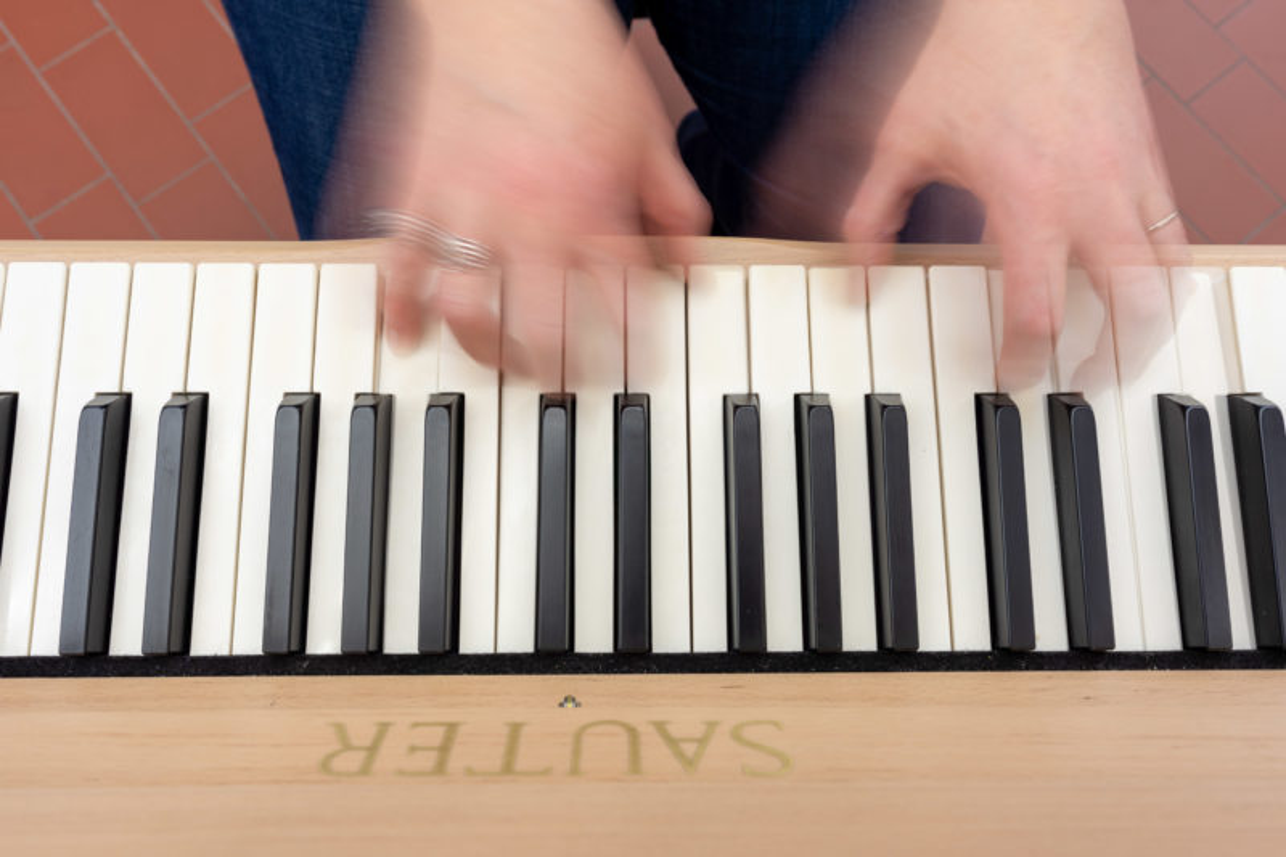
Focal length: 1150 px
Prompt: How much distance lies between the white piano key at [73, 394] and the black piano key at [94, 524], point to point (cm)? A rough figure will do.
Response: around 5 cm

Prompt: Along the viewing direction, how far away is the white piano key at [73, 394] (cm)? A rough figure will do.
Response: around 44 cm

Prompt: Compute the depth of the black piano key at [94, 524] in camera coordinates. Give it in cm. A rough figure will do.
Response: around 42 cm

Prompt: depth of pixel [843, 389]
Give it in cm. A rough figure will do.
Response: around 44 cm

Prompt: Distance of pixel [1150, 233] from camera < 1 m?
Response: yep

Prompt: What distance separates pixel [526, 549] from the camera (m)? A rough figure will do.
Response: around 0.43 m

